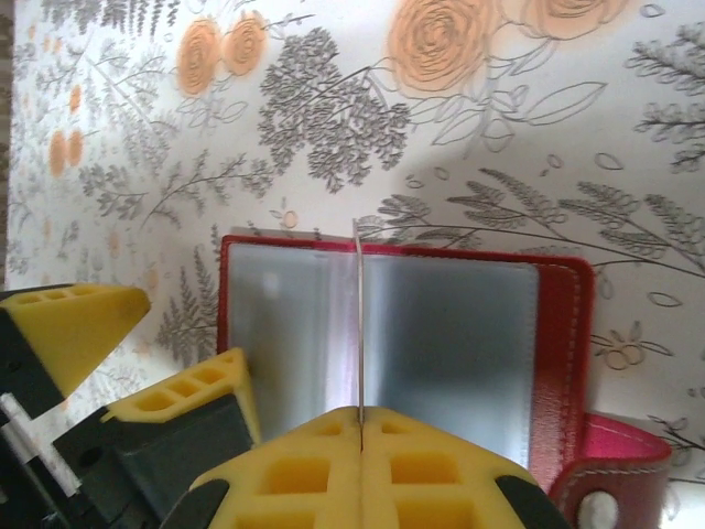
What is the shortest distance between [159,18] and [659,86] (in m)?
0.264

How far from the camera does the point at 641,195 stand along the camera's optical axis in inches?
4.17

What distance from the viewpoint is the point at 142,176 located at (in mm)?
267

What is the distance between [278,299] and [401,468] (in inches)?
4.52

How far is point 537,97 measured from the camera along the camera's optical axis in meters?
0.121

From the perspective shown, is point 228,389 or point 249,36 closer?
point 228,389

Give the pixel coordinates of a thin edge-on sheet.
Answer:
[360, 320]

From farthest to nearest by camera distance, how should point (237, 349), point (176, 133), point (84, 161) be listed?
point (84, 161), point (176, 133), point (237, 349)

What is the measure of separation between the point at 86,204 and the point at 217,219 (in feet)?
0.567

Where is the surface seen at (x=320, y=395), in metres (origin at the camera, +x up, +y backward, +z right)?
(-0.050, -0.163, -0.014)

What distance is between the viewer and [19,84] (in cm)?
42.8

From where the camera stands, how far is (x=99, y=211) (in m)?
0.309

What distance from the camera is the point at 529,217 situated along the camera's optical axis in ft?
0.403

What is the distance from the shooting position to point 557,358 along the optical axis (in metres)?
0.114

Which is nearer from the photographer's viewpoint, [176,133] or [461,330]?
[461,330]

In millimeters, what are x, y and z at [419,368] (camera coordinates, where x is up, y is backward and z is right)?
(-33, -137, 20)

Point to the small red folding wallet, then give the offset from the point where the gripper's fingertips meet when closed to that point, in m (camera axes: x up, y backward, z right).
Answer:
(562, 353), offset (0.012, -0.020, 0.054)

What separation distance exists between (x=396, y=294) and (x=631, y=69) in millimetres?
89

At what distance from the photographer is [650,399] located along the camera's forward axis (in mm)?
105
